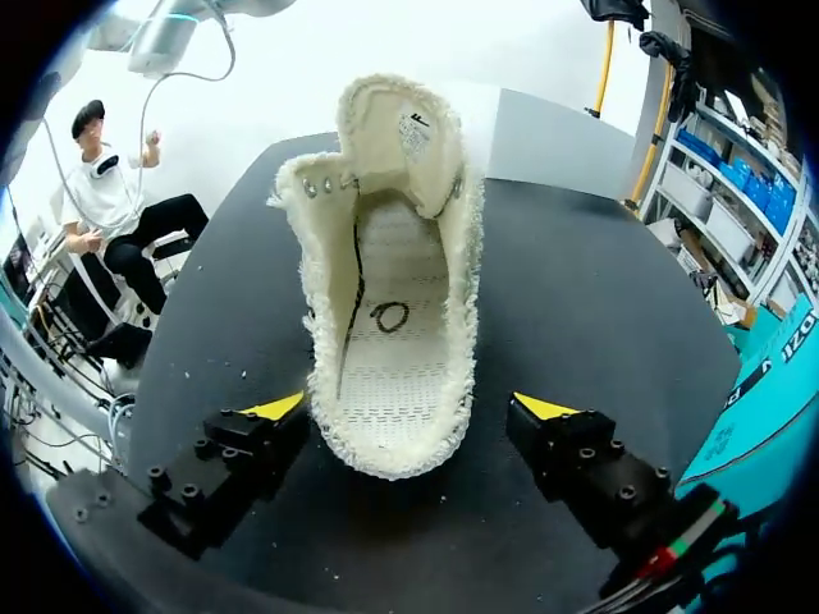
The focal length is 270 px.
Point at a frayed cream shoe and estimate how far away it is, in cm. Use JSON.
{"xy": [390, 256], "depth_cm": 20.5}
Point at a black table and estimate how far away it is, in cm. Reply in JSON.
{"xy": [575, 293], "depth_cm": 20.1}
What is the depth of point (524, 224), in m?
0.268
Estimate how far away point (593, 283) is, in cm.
21.2
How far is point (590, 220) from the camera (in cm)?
29.7
